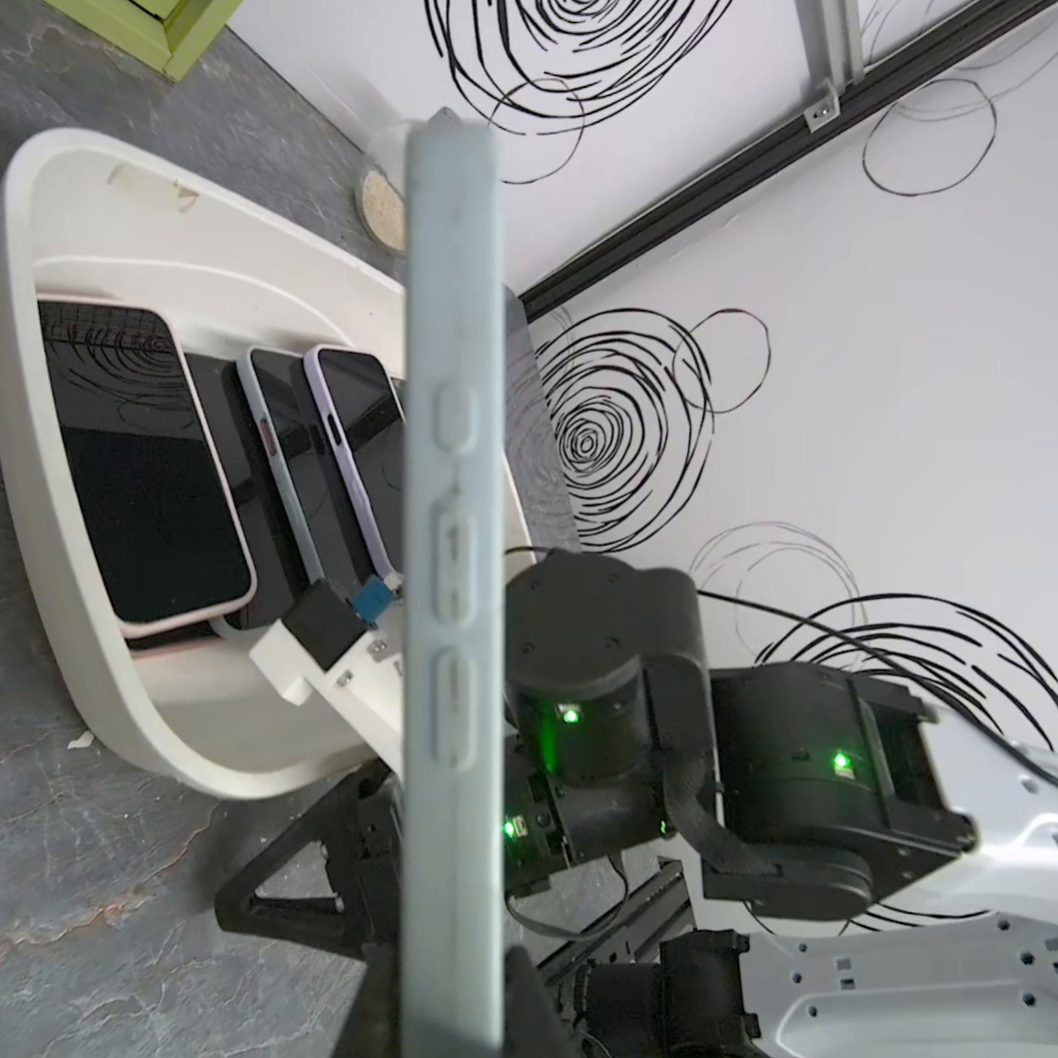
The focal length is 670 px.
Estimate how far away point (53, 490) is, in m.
0.227
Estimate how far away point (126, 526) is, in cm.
29.6
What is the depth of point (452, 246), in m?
0.066
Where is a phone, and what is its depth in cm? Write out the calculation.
Pixel: (143, 461)
Edges: (91, 299), (193, 622)
Size in pixels = sqrt((193 - 91)^2 + (622 - 299)^2) = 339 px
Physical size: about 15.2 cm
Depth = focal length * physical size / size in pixels = 670 * 15.2 / 339 = 30.0 cm
